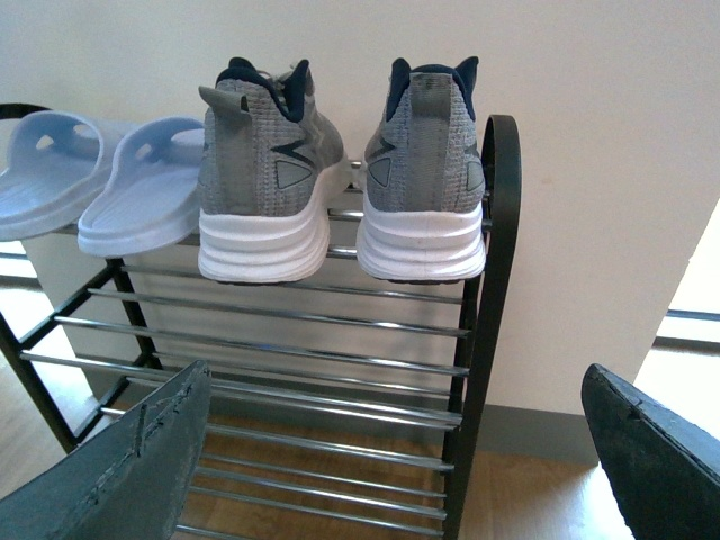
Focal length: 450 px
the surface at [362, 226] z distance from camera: 11 in
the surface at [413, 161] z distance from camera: 10 in
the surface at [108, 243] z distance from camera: 12 in
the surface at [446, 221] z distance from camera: 11 in
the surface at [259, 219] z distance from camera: 11 in
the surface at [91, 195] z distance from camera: 14 in
